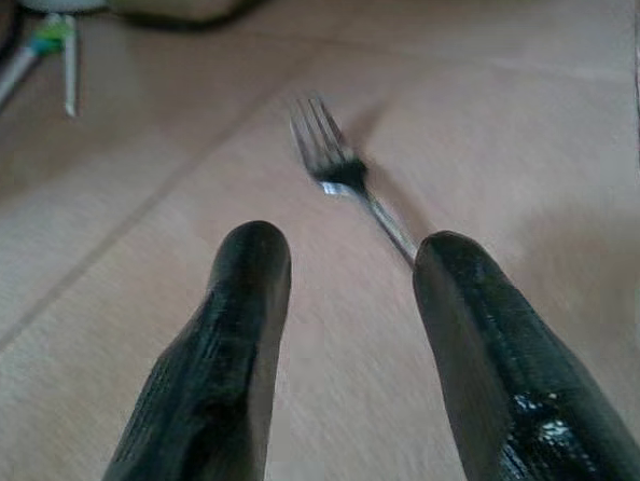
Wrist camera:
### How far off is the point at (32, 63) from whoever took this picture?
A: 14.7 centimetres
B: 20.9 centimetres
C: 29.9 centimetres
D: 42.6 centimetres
C

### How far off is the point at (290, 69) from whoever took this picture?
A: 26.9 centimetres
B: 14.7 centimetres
A

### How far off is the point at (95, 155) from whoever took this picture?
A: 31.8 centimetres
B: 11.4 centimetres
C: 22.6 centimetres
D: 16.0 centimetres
C

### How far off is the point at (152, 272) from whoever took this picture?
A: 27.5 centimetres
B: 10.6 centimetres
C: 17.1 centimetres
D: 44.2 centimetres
C

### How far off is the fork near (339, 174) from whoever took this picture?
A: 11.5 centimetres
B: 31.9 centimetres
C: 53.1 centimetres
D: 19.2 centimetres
D

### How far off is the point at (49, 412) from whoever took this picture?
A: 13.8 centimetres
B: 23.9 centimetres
A

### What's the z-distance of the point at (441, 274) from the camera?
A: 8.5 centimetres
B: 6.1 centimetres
A

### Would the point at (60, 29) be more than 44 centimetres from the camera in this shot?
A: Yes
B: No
B

